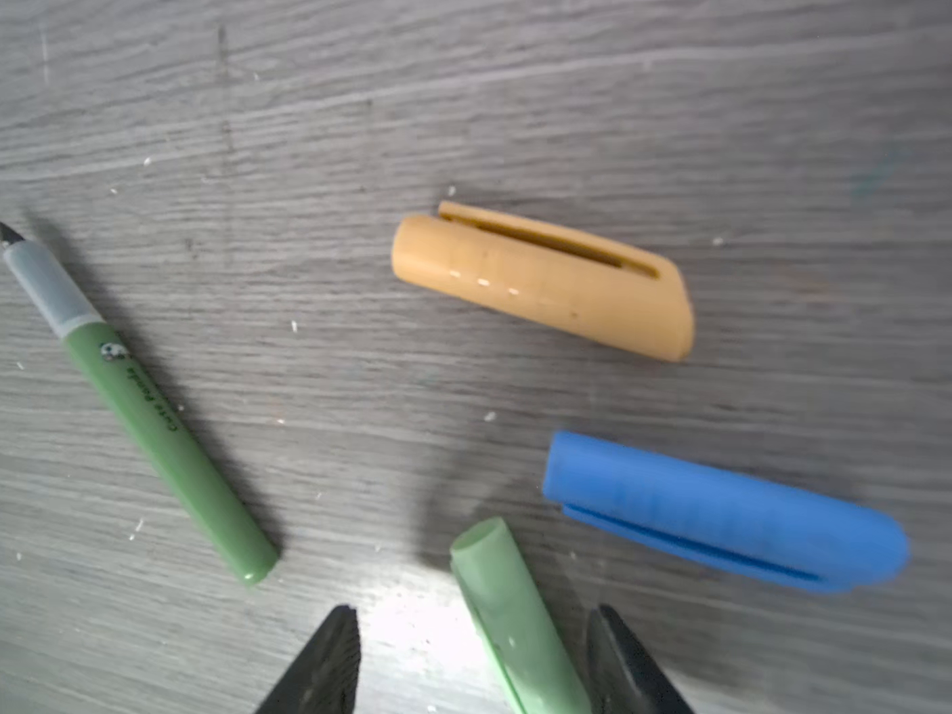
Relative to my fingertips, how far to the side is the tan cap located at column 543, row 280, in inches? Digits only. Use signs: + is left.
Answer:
-0.5
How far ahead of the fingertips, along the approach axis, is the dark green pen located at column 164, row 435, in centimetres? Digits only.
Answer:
3.9
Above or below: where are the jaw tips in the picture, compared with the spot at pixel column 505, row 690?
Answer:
above
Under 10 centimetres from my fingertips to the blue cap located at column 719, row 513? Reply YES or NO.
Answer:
YES
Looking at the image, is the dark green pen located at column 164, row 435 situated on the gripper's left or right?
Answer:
left
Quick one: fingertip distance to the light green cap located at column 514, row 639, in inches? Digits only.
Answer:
0.4
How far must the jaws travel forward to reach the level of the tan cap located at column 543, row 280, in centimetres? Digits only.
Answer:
2.0
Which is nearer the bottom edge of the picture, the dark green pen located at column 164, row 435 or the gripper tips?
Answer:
the gripper tips
